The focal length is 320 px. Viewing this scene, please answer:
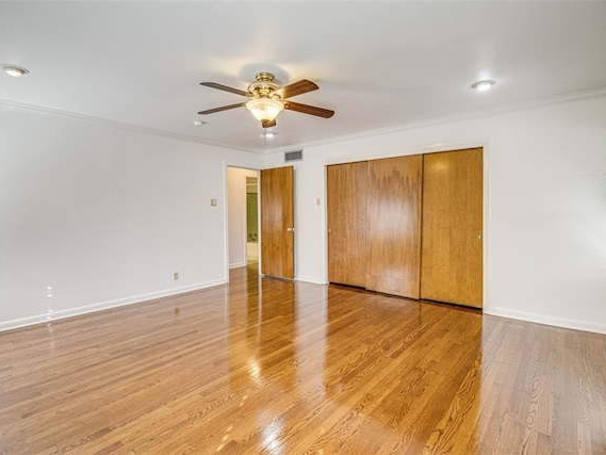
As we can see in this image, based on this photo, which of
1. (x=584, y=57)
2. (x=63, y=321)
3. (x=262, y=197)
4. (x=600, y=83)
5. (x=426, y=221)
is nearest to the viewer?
(x=584, y=57)

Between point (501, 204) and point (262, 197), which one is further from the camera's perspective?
point (262, 197)

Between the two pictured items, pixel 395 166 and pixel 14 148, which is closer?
pixel 14 148

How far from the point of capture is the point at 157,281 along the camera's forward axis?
15.6ft

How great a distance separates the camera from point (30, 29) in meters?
2.06

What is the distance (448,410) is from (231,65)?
293 cm

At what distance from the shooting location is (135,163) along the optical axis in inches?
177

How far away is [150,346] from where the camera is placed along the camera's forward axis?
307cm

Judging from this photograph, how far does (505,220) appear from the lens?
3.89 m

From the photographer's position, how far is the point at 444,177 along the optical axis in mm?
4362

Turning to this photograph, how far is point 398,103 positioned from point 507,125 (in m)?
1.35

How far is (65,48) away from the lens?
90.2 inches

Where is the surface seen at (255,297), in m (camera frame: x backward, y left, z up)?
(-4.80, 0.71, -1.05)

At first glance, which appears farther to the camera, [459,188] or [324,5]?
[459,188]

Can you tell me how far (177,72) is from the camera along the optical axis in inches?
108

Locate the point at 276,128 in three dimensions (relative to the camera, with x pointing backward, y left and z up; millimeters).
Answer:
(-4649, 385, 1425)

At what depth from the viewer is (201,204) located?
531 cm

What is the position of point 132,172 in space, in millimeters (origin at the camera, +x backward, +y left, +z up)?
(-4457, 2374, 771)

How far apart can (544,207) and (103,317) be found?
5297 mm

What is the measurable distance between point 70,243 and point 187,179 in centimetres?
184

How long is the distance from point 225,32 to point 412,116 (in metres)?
2.79

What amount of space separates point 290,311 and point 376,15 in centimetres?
325

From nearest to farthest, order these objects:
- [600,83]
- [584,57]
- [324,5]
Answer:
[324,5]
[584,57]
[600,83]
